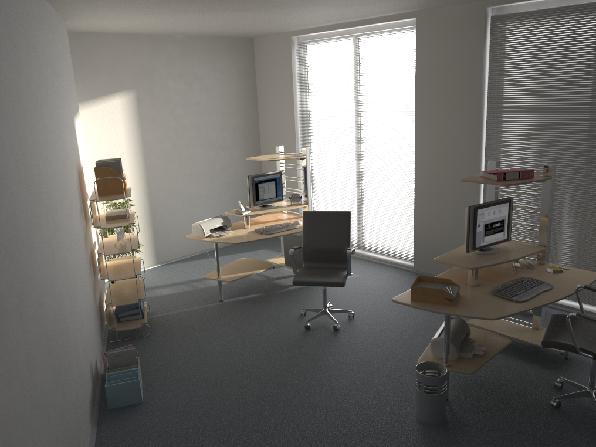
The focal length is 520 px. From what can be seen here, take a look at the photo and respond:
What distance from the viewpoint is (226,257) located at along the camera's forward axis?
23.9 feet

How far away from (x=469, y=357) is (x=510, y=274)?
0.81 meters

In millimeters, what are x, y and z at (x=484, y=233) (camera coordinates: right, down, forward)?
(1483, 77, 4128)

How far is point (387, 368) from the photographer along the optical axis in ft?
13.9

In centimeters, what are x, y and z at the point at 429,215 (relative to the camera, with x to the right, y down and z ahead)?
(153, -9, 606)

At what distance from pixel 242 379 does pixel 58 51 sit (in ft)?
10.2

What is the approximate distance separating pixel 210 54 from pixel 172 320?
3799 millimetres

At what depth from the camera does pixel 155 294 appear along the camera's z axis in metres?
6.09

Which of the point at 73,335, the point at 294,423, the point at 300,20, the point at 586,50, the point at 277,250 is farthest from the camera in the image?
the point at 277,250

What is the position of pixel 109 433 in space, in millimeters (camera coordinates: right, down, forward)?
(-1308, 1455, 3609)

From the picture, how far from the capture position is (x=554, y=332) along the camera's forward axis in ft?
11.7

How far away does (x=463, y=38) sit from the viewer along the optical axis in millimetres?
5321

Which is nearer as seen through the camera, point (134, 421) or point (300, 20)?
point (134, 421)

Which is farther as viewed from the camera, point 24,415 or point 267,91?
point 267,91

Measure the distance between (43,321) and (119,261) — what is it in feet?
9.07

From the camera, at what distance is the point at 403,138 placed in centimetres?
631

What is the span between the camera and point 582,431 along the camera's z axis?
11.1 ft

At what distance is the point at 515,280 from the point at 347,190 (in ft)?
10.8

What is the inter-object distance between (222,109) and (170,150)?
3.32ft

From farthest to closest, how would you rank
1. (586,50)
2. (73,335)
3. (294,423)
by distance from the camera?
1. (586,50)
2. (294,423)
3. (73,335)

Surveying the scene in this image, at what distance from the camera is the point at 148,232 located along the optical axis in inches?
273

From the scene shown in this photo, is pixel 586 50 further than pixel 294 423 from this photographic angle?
Yes

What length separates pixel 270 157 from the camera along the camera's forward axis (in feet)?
20.1
